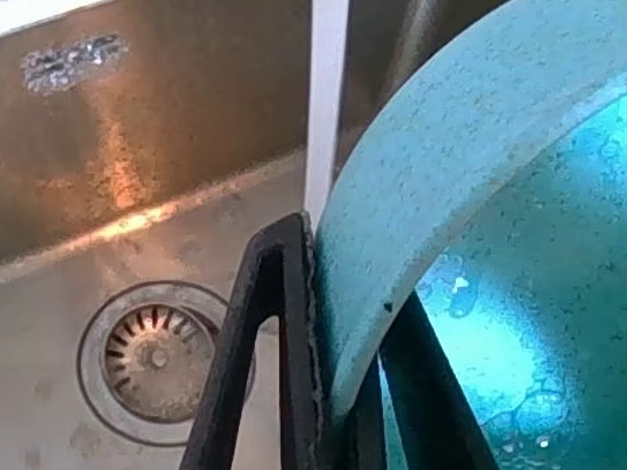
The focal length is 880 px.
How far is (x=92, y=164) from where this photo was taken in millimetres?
535

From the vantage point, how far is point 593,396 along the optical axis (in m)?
0.195

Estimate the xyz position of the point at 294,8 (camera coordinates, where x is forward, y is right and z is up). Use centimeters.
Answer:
(53.1, -1.2, 13.4)

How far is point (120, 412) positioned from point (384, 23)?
0.309 meters

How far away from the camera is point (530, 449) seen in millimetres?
192

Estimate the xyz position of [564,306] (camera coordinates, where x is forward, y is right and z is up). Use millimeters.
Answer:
(189, 52, -15)

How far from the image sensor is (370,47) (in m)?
0.594

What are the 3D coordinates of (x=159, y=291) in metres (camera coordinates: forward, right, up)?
(0.602, -0.107, -0.039)

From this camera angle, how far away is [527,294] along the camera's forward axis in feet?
0.610

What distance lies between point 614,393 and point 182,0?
353mm

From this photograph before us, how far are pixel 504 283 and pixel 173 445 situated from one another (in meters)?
0.425

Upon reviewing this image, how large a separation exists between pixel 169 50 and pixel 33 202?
0.128 metres

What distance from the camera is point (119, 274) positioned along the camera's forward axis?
59.5 centimetres

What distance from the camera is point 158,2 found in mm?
470

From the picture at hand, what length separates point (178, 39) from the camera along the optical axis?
498mm

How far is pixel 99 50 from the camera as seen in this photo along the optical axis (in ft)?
1.546

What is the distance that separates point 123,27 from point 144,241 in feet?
0.592
